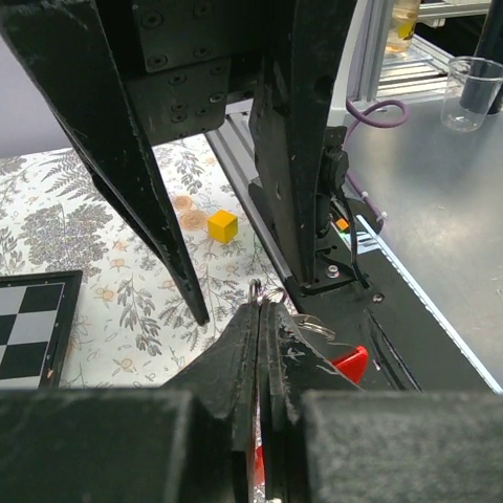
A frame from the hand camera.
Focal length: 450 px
Quick check: width of the plastic cup in cm? Round it.
About 7 centimeters
How long is the plastic cup in actual size in cm? Round it.
About 11 centimeters
